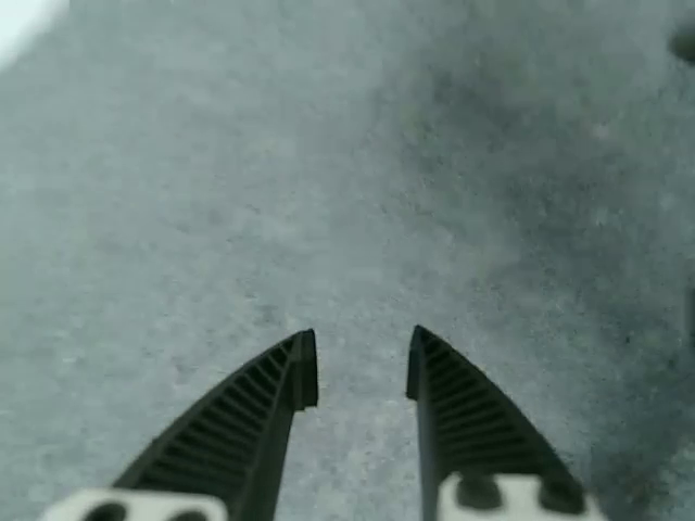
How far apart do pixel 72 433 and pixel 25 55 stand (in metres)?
0.29

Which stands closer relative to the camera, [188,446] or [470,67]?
[188,446]

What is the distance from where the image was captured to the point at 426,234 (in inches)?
11.36

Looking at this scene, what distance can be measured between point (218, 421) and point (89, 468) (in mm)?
319

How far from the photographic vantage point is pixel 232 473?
0.08 meters

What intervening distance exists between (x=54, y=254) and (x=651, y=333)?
0.39m

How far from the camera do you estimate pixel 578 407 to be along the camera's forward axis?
263mm

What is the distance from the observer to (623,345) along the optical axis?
0.26m

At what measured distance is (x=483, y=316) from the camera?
278 mm

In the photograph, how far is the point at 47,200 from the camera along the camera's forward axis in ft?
1.22

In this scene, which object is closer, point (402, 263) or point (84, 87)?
point (402, 263)

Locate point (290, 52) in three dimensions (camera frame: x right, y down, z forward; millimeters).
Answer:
(-36, -136, 320)

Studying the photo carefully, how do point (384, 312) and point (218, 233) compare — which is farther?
point (218, 233)

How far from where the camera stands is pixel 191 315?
330mm

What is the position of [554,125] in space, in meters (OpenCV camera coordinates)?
(0.115, -0.075, 0.272)

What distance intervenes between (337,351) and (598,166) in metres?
0.18

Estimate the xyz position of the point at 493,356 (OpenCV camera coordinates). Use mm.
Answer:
(83, 53, 276)

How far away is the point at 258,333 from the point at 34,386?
189 mm

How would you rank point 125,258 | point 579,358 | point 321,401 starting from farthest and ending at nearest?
point 125,258
point 321,401
point 579,358

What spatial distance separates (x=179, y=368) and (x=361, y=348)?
12.7cm

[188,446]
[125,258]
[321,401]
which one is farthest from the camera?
[125,258]

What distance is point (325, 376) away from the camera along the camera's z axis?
303 millimetres

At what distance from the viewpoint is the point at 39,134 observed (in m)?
0.38
